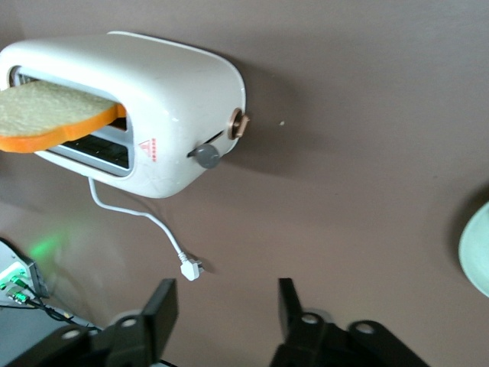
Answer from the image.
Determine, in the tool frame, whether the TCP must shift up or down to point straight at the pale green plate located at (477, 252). down
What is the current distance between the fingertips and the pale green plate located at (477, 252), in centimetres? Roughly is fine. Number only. 35
